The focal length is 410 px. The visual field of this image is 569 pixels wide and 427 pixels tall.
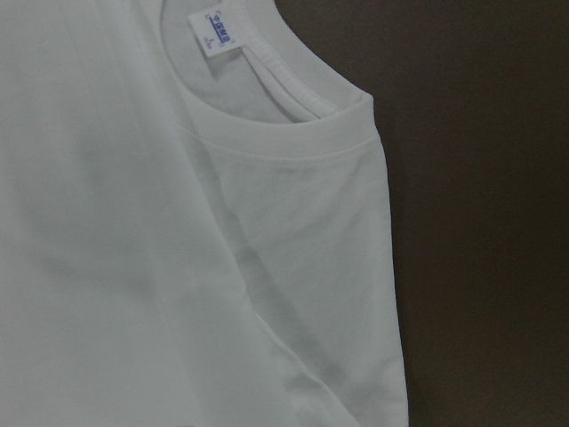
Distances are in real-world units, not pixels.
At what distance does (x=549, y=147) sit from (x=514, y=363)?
11.7 centimetres

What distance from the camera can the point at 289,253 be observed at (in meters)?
0.232

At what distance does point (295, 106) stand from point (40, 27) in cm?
17.6

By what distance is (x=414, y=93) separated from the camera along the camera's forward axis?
0.233 meters

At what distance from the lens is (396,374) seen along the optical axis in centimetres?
21.9

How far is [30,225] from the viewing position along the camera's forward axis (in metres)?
0.252

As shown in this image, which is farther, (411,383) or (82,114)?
(82,114)

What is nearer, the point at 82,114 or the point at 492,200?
the point at 492,200

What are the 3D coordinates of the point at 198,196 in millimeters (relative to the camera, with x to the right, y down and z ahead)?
(-51, -9, 241)

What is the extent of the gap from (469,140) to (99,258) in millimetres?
224

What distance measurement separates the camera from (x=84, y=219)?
24.8cm

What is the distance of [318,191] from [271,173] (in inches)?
1.15

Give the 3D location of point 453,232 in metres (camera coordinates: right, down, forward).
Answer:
(0.092, 0.011, 0.224)

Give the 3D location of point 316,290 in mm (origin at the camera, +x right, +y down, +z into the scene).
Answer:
(17, 43, 228)

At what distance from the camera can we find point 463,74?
0.230 metres

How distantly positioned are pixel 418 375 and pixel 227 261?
0.397 ft

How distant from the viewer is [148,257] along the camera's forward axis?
0.791 ft

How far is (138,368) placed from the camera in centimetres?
23.6

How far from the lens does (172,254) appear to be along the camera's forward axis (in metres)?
0.240

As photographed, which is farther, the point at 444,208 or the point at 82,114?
the point at 82,114

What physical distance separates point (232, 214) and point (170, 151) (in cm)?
5.4
